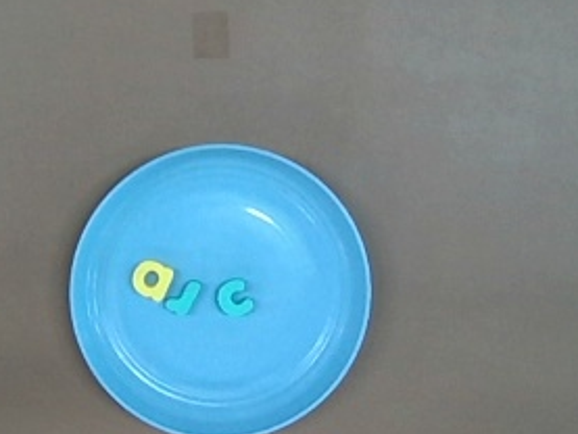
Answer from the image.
If I'm looking through this camera, how far away is the blue plate at [278, 347] in cm?
Answer:
Around 55.6 cm
Say the depth of point [222, 297]. (Unit: cm)
Answer:
Around 54.4 cm
Determine the distance from point [197, 261] to the blue plate at [278, 347]. (Unit: cm)
Answer:
Around 8.1 cm
Depth reading at point [508, 293] in cm?
Answer:
Around 58.2 cm
What's the depth of point [5, 63] in this frame in cm?
Answer:
Around 51.9 cm
Give me the range from the camera to point [197, 261]. (Unit: cm)
Answer:
Around 54.5 cm
